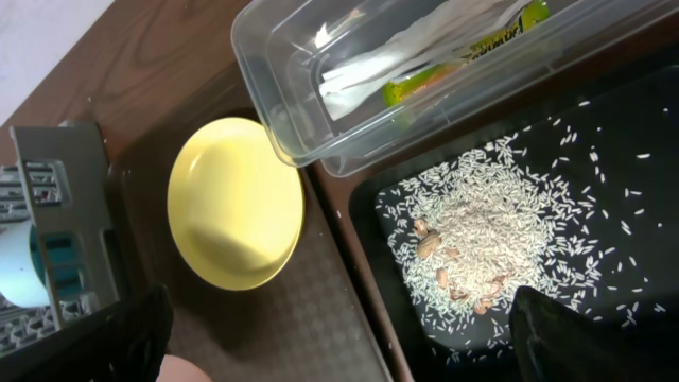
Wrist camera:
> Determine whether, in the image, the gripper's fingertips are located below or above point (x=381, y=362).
Above.
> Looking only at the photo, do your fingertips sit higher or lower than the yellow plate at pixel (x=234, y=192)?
Lower.
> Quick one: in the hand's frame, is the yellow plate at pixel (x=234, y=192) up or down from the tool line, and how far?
92 mm down.
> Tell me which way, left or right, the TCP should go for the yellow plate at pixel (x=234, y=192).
Left.
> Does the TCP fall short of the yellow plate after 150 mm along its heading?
Yes.
